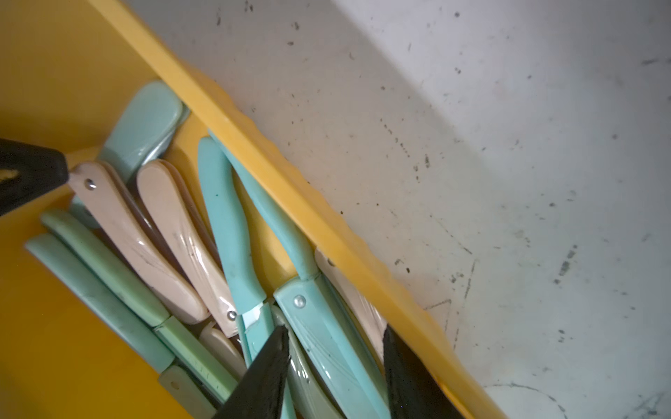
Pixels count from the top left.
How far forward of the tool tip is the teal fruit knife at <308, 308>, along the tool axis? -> 2.5 centimetres
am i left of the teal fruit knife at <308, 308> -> No
